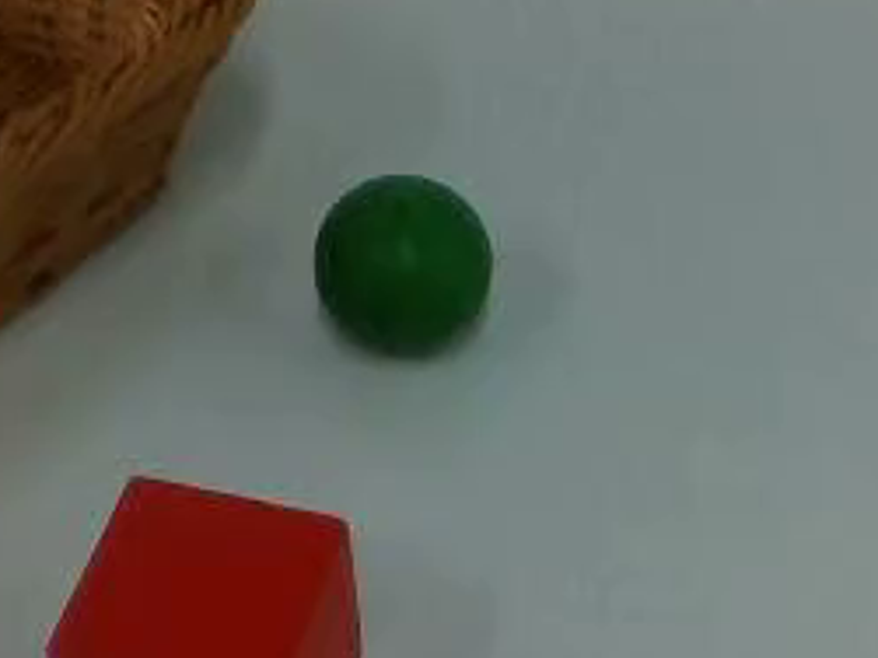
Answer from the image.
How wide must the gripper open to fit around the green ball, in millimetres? 43 millimetres
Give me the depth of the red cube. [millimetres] 426 millimetres
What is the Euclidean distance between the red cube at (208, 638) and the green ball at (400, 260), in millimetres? 130 millimetres
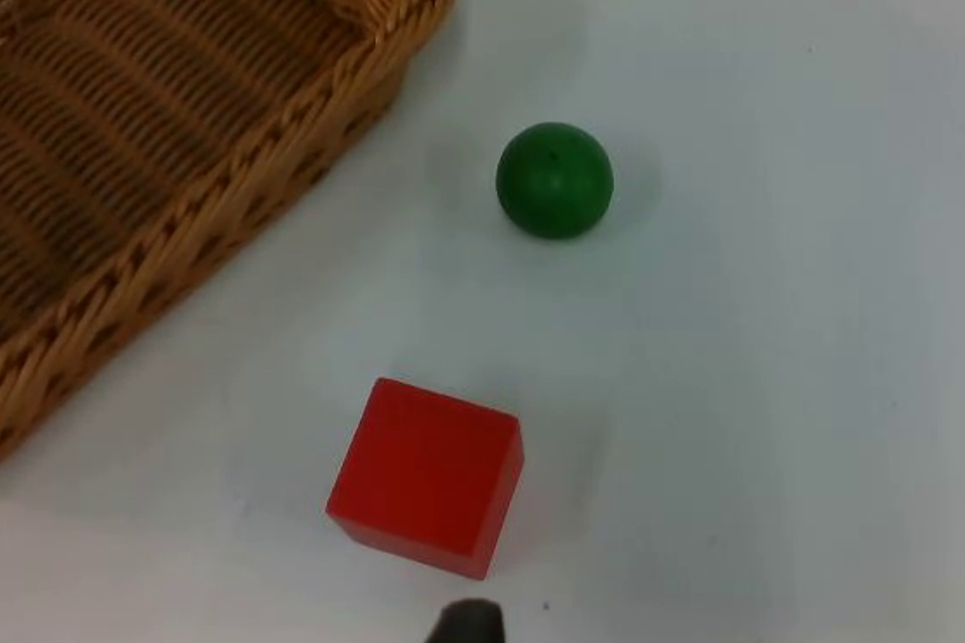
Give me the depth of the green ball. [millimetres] 390 millimetres
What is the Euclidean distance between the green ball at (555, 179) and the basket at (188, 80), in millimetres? 159 millimetres
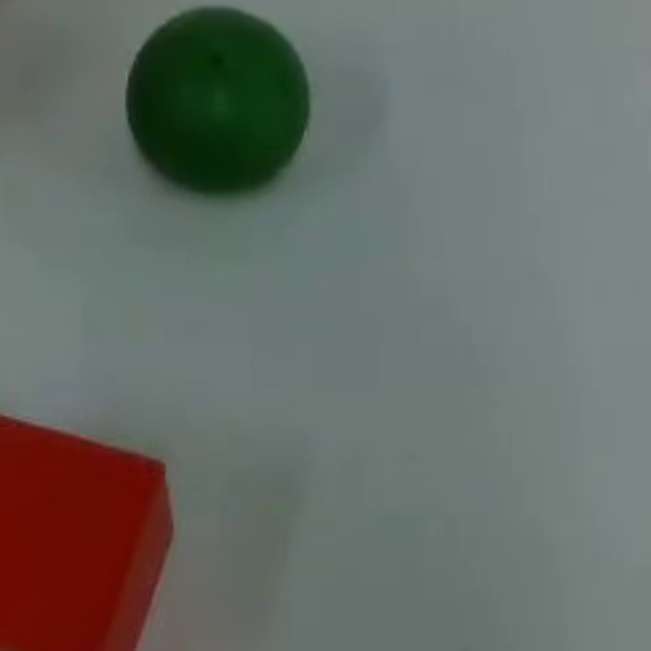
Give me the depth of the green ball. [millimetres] 383 millimetres
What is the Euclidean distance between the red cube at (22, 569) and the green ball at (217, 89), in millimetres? 129 millimetres
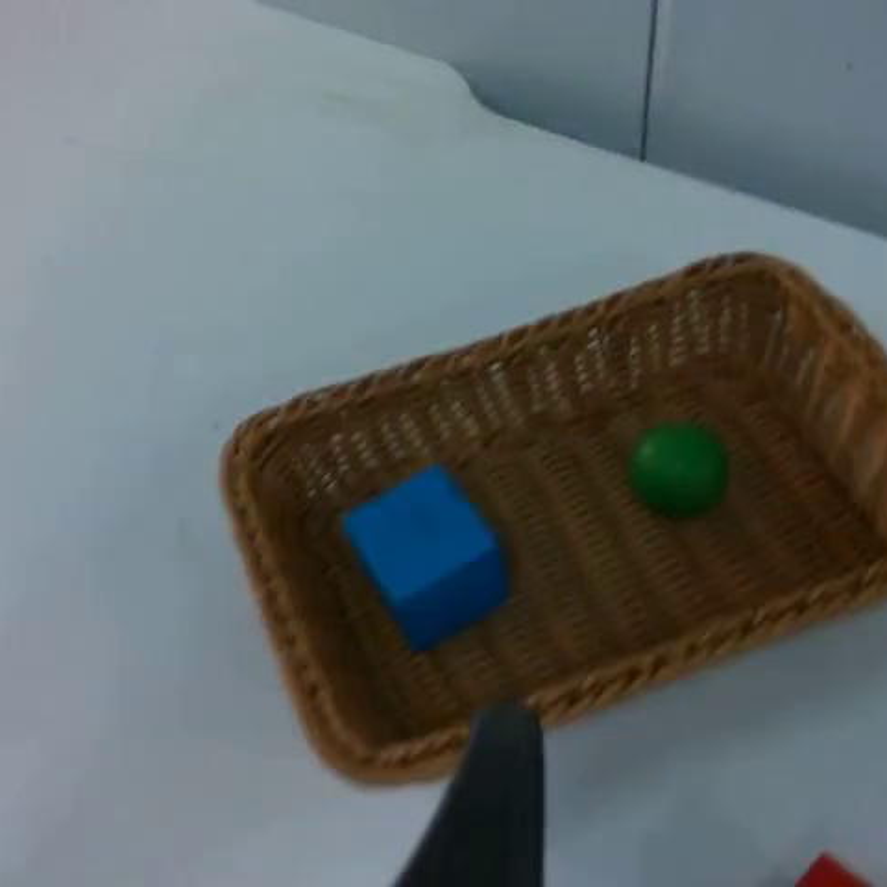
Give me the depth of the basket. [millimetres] 520 millimetres
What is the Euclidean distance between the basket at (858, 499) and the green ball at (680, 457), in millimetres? 90 millimetres
